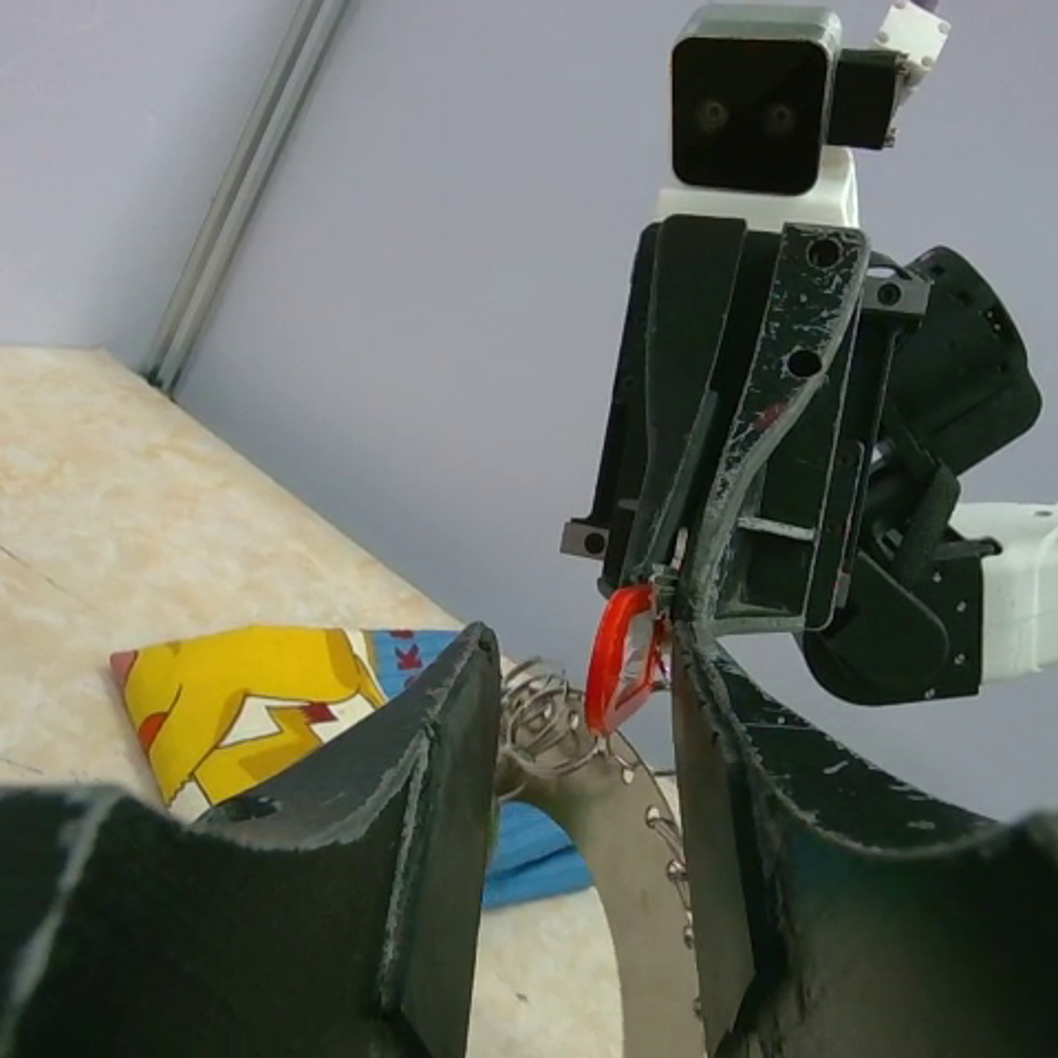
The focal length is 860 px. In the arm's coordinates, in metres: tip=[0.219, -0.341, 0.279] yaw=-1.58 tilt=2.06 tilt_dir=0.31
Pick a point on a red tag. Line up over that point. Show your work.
Red tag: at (624, 666)
Spot straight below the gripper: (585, 641)
Offset right in the image ≈ 0.006 m
Offset up in the image ≈ -0.008 m
Image right, in the arm's axes = (cos(yaw), sin(yaw)) = (cos(-1.58), sin(-1.58)) = (-0.009, -1.000)
Image up, in the arm's axes = (-sin(yaw), cos(yaw)) = (1.000, -0.009)
Move = offset right × image right + offset up × image up = 0.006 × (-0.009, -1.000) + (-0.008) × (1.000, -0.009) = (-0.008, -0.006) m
Target = tip + move = (0.219, -0.341) + (-0.008, -0.006) = (0.211, -0.347) m
Length of the move = √((-0.008)² + (-0.006)²) = 0.010 m
Lined up to begin with (within 0.02 m)? 0.010 < 0.02, so yes
